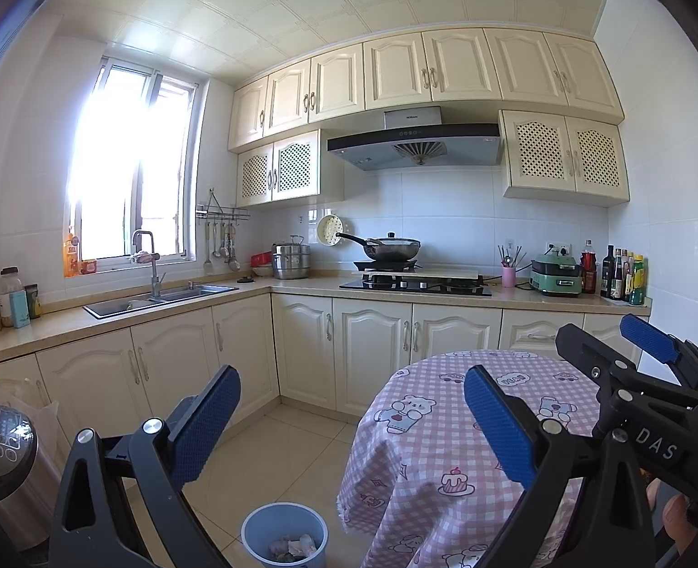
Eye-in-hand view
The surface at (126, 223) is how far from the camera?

127.7 centimeters

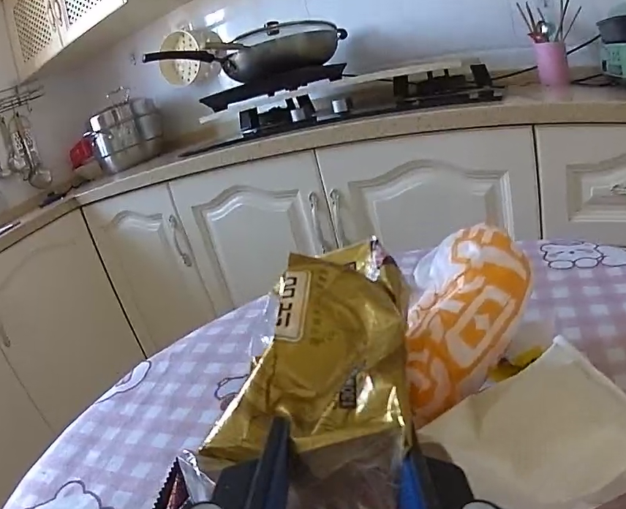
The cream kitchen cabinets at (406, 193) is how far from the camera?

80.6 centimeters

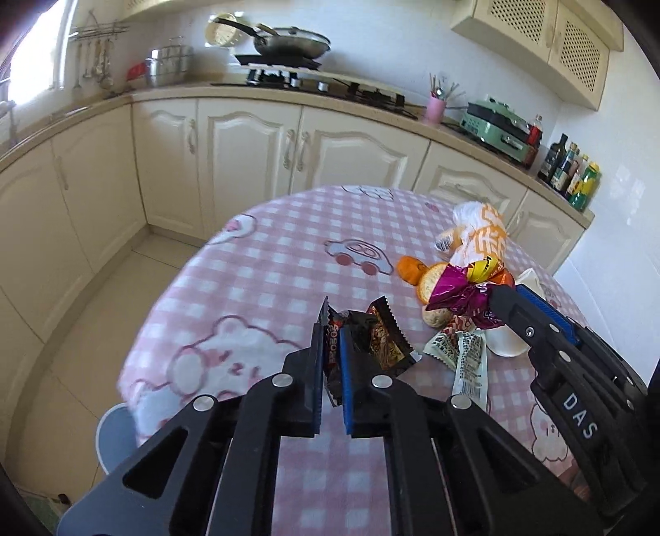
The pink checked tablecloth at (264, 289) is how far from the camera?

19.3 centimeters

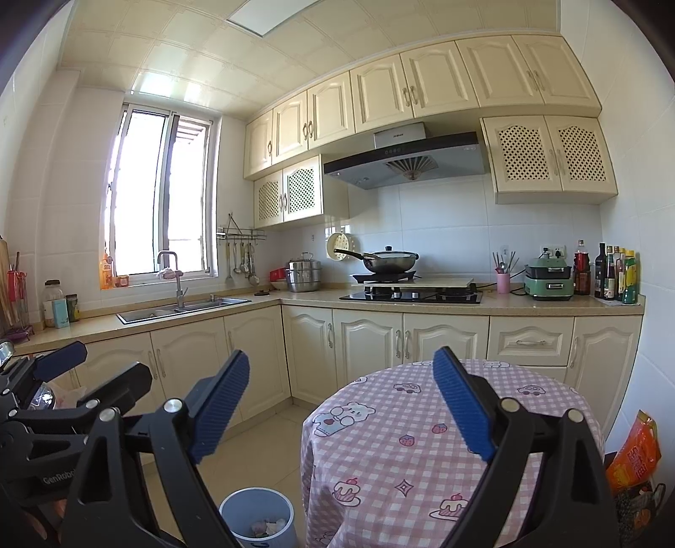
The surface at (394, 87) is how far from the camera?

118.9 centimeters

